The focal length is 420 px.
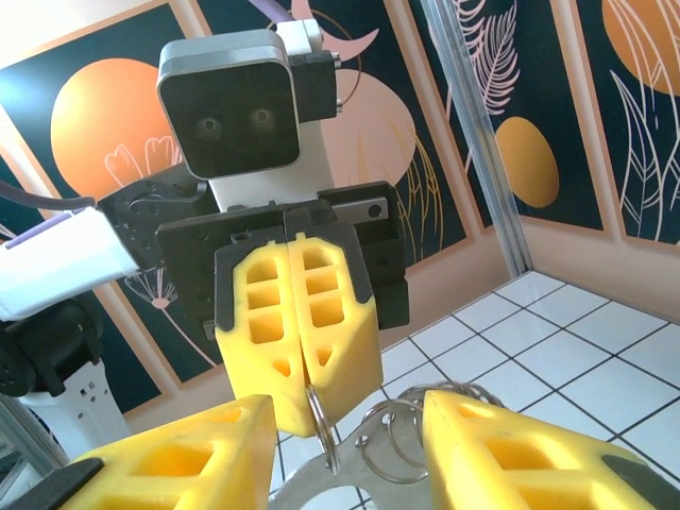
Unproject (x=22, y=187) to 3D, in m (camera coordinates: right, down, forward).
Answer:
(-0.523, -0.118, 0.685)

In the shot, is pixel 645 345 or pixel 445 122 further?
pixel 445 122

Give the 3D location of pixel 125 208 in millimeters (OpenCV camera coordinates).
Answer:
(-136, -32, 265)

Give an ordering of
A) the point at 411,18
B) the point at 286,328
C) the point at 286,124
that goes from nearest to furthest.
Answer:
1. the point at 286,328
2. the point at 286,124
3. the point at 411,18

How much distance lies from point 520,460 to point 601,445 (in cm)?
1.3

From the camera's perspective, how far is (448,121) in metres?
0.833

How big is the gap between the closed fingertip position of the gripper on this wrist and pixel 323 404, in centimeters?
2.3

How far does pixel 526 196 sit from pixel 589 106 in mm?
254

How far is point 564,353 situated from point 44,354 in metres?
0.660

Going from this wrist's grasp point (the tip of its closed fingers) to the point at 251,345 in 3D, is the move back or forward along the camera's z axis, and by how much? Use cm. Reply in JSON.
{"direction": "forward", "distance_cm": 3.1}

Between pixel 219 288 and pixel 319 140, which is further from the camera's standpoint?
pixel 319 140

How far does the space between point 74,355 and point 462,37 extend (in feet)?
2.586

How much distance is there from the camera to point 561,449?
0.214 ft

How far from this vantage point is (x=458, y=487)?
2.68 inches

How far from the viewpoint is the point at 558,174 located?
2.326 feet

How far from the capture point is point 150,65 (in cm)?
68.7

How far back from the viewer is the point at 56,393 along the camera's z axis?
39.5cm

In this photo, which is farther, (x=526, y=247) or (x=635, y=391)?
(x=526, y=247)

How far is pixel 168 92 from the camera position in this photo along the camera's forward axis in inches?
5.21

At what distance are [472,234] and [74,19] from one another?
80.7 centimetres

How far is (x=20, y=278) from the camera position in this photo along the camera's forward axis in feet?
1.082

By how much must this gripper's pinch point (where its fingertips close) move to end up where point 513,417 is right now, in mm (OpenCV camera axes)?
(30, -6, -17)

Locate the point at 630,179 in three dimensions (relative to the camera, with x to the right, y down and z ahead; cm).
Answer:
(40.5, -11.2, 57.9)

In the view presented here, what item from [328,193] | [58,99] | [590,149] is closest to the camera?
[328,193]

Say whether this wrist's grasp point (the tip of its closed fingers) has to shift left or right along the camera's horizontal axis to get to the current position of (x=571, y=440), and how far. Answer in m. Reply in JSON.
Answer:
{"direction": "right", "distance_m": 0.036}

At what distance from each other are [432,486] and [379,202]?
0.406 ft

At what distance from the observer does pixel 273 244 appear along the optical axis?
15.2cm
